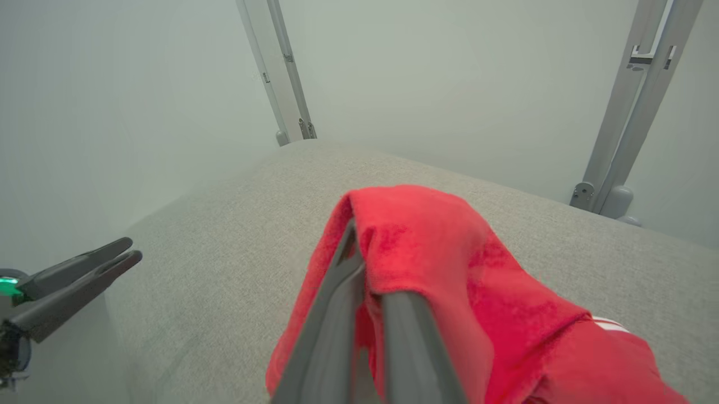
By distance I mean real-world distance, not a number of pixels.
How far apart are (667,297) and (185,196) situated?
706mm

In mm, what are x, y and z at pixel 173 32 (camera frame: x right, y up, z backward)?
(-521, 476, -760)

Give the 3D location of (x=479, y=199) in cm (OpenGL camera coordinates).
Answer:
(17.0, 0.2, -38.7)

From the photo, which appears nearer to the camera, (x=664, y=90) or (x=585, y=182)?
(x=664, y=90)

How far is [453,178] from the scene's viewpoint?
452 mm

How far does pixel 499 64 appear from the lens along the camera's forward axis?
580 mm

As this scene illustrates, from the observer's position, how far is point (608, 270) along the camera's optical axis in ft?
0.86

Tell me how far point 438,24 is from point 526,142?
0.33 meters

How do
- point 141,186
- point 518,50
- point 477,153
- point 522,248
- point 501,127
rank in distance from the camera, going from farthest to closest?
point 141,186 > point 477,153 > point 501,127 > point 518,50 > point 522,248

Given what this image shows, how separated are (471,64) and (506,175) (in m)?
0.29

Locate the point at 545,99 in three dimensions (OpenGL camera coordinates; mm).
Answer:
(380, 208, -553)

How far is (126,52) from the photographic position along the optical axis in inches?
27.48

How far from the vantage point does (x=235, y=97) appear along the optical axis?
0.95 meters

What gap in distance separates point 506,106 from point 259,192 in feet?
1.83

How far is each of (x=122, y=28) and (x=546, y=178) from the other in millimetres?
1110

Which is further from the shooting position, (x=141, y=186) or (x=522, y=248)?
(x=141, y=186)

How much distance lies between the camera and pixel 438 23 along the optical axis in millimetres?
620

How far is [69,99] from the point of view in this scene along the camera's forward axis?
641 millimetres

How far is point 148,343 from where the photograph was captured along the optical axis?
0.994 feet

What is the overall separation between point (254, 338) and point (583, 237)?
0.37m

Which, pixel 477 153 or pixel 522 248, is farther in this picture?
pixel 477 153

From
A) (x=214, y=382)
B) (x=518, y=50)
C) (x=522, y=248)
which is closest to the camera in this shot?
(x=214, y=382)

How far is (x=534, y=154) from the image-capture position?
0.63m
